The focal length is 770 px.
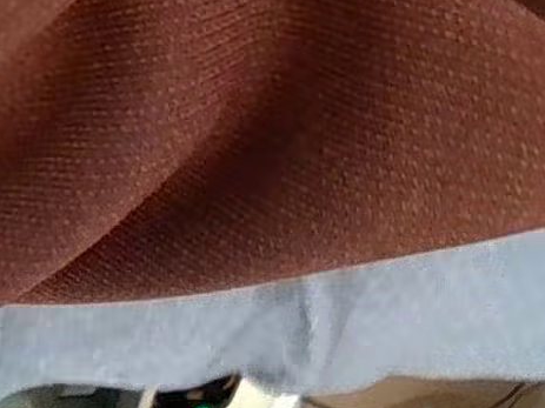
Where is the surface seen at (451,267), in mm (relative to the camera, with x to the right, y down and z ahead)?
(54, 19, 240)

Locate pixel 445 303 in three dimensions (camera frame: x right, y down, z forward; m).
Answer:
(0.055, 0.032, 0.253)

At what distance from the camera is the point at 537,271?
0.839 ft

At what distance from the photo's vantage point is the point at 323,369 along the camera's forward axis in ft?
0.858

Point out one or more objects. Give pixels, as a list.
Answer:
- garment [206,38]

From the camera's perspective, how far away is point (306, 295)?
0.232 meters

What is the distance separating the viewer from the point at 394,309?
0.247 m

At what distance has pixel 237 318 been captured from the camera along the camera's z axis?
22.9cm

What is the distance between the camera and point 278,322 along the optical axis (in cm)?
23.7

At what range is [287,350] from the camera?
24.8 centimetres

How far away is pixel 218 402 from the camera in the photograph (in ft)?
2.771
